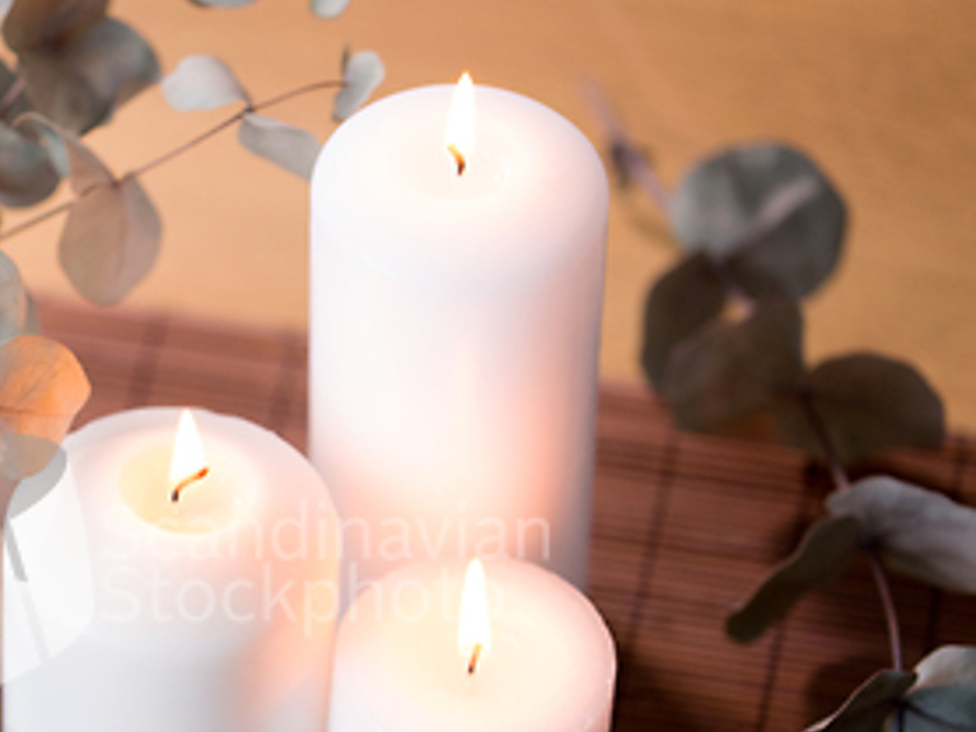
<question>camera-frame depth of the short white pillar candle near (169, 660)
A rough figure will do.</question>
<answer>68 centimetres</answer>
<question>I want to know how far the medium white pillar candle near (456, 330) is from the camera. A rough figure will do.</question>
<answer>69 centimetres</answer>
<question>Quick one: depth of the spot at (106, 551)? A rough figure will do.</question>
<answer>68 centimetres</answer>
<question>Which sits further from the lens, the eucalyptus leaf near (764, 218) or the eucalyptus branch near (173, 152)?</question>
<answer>The eucalyptus leaf</answer>
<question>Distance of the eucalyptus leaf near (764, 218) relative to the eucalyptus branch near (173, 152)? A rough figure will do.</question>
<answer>21 centimetres</answer>
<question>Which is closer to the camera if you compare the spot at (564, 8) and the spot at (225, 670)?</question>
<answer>The spot at (225, 670)</answer>
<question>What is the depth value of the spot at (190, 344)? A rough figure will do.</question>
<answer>86 centimetres</answer>
